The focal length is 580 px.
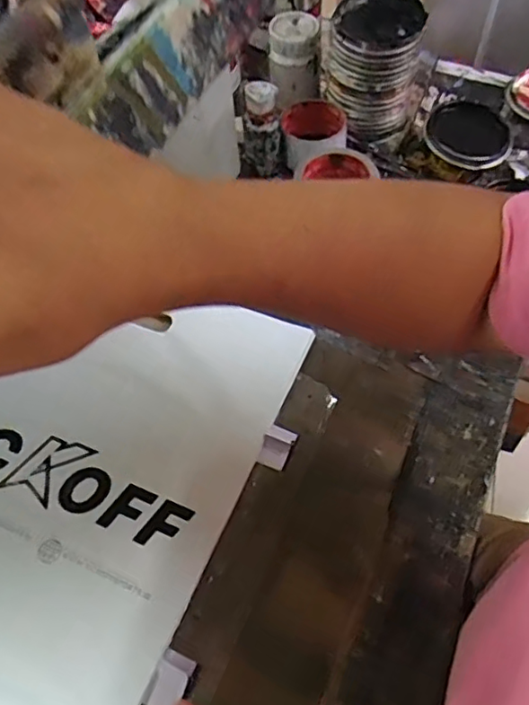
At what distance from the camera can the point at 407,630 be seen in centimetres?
46.5

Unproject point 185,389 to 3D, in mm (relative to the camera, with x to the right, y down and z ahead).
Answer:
(-79, 37, 579)

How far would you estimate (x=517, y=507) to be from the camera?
1.187 metres

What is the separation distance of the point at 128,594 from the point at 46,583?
73 mm

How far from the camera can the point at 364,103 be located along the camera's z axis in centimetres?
67.8

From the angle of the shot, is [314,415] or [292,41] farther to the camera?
[292,41]

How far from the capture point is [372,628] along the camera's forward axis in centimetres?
46.9

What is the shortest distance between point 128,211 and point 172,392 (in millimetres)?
393

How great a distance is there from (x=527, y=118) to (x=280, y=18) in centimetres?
34.3

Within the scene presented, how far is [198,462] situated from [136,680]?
18.3 cm

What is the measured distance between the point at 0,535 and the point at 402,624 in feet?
1.170

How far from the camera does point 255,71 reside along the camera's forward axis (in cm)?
78.6

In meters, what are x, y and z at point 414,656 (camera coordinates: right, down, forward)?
(0.120, 0.242, 0.455)

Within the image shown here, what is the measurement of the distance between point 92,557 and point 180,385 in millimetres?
175

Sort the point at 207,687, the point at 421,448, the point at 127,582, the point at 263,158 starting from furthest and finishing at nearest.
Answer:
1. the point at 263,158
2. the point at 421,448
3. the point at 127,582
4. the point at 207,687

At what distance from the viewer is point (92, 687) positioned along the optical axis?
45.5 centimetres

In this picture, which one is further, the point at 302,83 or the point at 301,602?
the point at 302,83

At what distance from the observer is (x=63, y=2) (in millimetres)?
238

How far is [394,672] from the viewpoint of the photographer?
45.1 cm

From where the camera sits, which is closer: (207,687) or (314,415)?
(207,687)

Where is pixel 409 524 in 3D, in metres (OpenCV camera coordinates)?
(0.130, 0.154, 0.511)

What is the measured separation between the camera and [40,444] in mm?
563

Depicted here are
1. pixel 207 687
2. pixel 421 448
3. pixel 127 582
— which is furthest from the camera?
pixel 421 448
